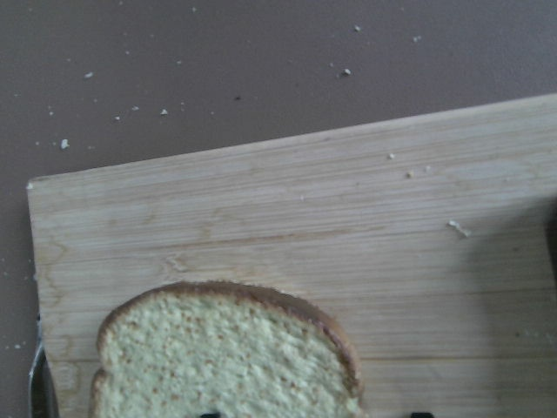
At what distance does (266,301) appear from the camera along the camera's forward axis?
0.14m

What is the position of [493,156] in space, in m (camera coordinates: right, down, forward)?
(0.073, -0.018, 0.138)

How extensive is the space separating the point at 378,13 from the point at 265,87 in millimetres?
55

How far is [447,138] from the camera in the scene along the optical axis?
142mm

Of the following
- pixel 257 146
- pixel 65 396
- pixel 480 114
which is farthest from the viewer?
pixel 65 396

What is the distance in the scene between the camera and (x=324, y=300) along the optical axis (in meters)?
0.15

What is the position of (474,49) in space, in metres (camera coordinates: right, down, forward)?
(0.075, -0.061, 0.154)

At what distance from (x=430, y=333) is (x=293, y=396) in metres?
0.05

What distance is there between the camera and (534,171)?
135 mm

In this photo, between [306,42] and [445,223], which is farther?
[306,42]

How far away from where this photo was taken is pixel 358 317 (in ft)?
0.49

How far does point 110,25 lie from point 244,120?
0.284ft

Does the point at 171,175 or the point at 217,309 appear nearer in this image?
the point at 217,309

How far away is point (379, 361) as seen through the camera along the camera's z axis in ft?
0.49

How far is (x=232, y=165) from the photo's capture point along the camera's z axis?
162mm

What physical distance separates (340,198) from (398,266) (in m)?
0.03

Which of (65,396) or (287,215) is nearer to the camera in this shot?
(287,215)

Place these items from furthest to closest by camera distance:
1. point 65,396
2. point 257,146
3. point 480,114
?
point 65,396, point 257,146, point 480,114

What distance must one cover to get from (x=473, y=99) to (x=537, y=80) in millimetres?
23

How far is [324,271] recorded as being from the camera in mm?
153

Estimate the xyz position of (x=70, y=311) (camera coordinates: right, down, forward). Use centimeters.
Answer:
(-9.5, 4.7, 18.3)

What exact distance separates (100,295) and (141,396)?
0.05 meters

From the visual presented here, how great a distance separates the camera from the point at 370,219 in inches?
5.86
